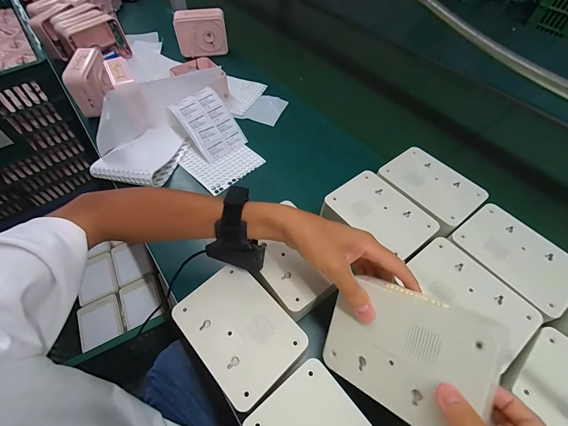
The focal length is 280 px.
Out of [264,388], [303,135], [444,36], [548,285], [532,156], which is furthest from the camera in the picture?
[444,36]

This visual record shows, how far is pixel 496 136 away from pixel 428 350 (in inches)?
24.50

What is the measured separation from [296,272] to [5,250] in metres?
0.290

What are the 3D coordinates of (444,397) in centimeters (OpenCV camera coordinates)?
(12.4, 14.4, 22.5)

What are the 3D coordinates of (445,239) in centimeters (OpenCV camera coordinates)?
(21.9, 3.7, 39.5)

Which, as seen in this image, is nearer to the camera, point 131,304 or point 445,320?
point 445,320

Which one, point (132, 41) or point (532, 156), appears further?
point (132, 41)

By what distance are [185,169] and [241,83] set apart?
0.950 feet

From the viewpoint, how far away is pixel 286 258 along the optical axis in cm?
37.3

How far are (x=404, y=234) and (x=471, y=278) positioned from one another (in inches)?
3.61

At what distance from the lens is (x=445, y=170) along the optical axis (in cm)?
46.4

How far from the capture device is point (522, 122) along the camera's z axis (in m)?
0.634

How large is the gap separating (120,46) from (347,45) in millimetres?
577

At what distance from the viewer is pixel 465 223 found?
0.408 meters

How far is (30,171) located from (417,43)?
1102 mm

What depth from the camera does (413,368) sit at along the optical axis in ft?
0.838

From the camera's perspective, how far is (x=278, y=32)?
3.287ft

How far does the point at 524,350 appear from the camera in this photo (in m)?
0.318

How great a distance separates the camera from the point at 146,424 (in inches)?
14.16

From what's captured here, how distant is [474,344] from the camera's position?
231mm

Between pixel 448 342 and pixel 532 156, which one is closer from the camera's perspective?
pixel 448 342

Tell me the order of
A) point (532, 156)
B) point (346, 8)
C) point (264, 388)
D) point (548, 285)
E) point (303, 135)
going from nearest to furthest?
point (264, 388) → point (548, 285) → point (303, 135) → point (532, 156) → point (346, 8)

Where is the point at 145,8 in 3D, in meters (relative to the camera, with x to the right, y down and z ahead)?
(-0.466, -0.681, 0.913)
